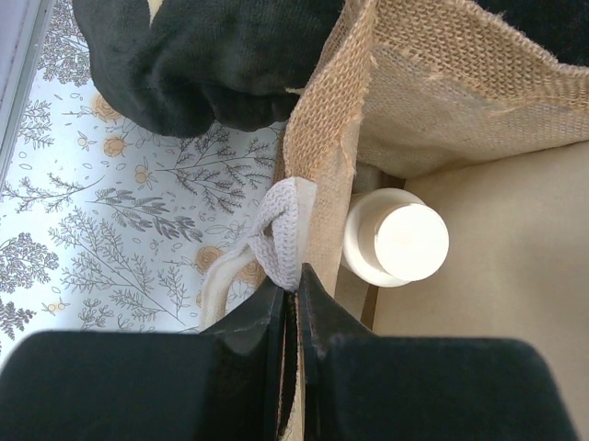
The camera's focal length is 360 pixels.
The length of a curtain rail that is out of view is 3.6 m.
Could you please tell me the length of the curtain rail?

The curtain rail is 3.6 m long.

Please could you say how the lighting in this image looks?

Fairly bright and soft.

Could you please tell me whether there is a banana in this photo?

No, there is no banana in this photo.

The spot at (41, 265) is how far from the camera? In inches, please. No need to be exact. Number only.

13

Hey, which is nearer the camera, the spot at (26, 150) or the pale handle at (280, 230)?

pale handle at (280, 230)

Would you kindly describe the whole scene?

Dark gripper fingers at the bottom of the view are positioned at a pale looped strap on the side of a burlap-like bag. A white, round-topped object sits inside the bag, and dark fabric lies near the top. To the left is a pale surface printed with plants and small yellowish-brown motifs.

